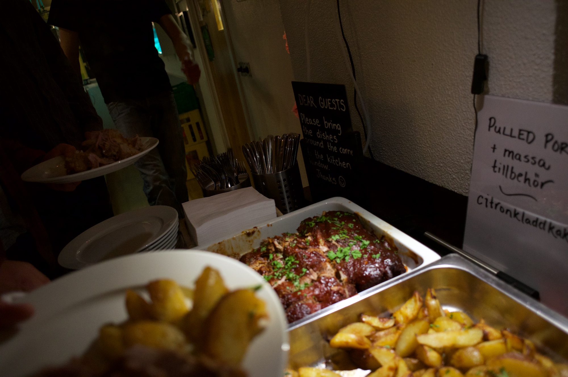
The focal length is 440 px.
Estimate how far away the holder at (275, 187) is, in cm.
115.0
